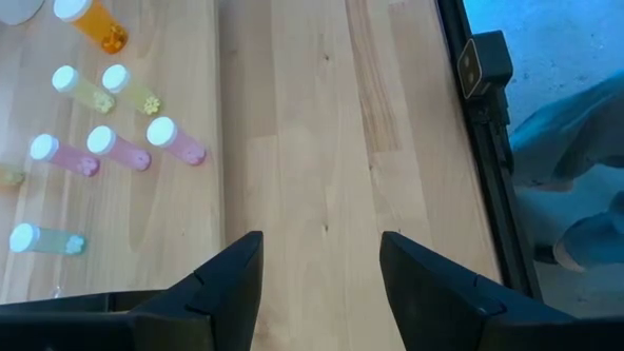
Question: Which way should the camera turn, right or left, for the pink bottle at (108, 145) to leave the frame before whatever is at the centre of the current view does?
Answer: right

Question: Working up from the photo's lower edge, would the small bottle at (72, 84) be met later than the pink bottle at (108, 145)?
Answer: yes

Question: A stop to keep the pink bottle at (108, 145) from being dragged toward the gripper should go on which side of the pink bottle at (108, 145), left or right, in the camera's view?
Answer: right

